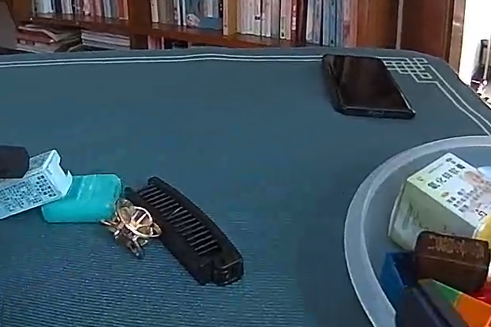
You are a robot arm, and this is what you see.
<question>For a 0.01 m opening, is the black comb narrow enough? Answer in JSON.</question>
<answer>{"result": false}</answer>
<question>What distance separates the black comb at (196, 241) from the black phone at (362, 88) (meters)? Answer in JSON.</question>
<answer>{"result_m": 0.282}</answer>
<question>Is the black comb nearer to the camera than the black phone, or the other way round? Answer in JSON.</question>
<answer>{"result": "black comb"}</answer>
